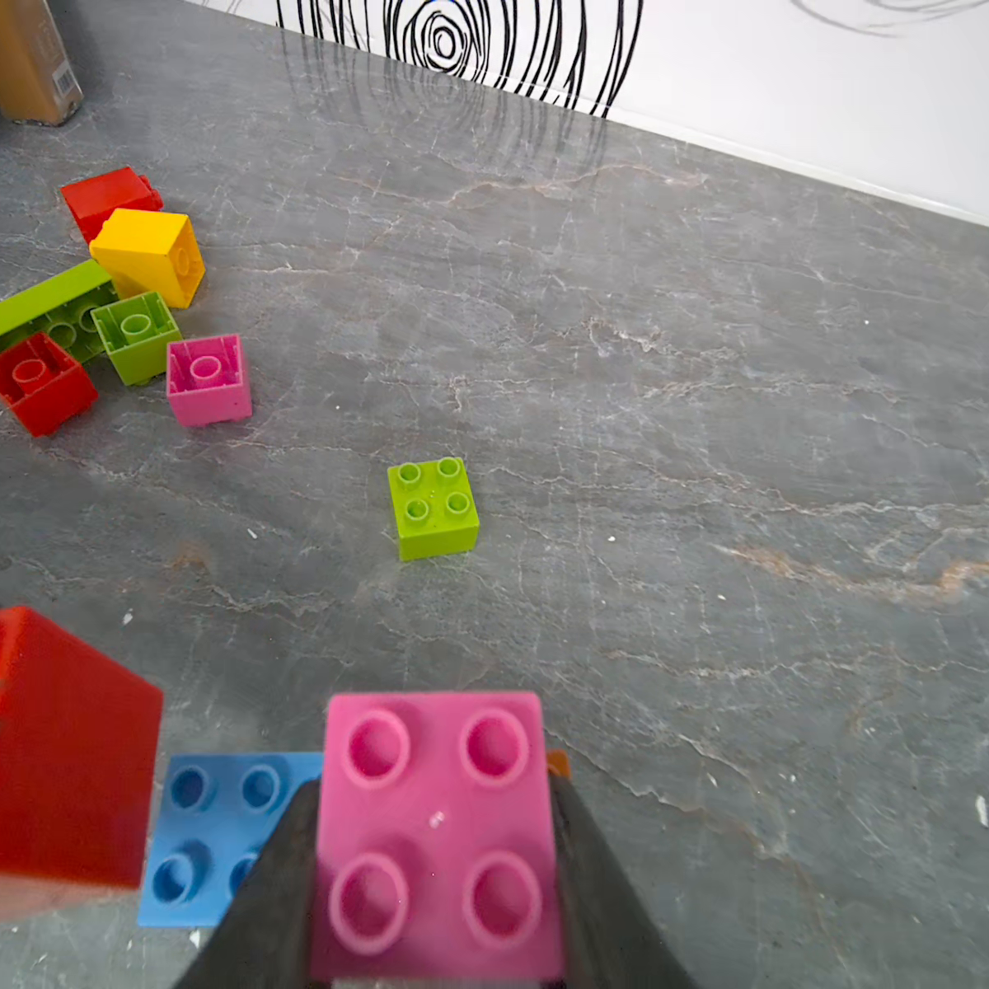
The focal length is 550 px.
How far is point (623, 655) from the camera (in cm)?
20.9
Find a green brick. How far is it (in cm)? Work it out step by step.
Position in the image: (433, 503)
Endpoints: (394, 514), (473, 501)
Apparent span = sqrt((473 - 394)^2 + (514 - 501)^2) = 80 px
Actual span ≈ 3.1 cm
Distance from the camera = focal length * actual span / apparent span = 550 * 3.1 / 80 = 21.3 cm
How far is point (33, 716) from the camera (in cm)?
7.7
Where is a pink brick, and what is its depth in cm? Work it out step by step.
Position in the image: (433, 829)
Endpoints: (317, 836), (552, 836)
Apparent span = 552 - 317 = 235 px
Actual span ≈ 3.1 cm
Distance from the camera = focal length * actual span / apparent span = 550 * 3.1 / 235 = 7.3 cm
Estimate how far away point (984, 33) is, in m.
0.325
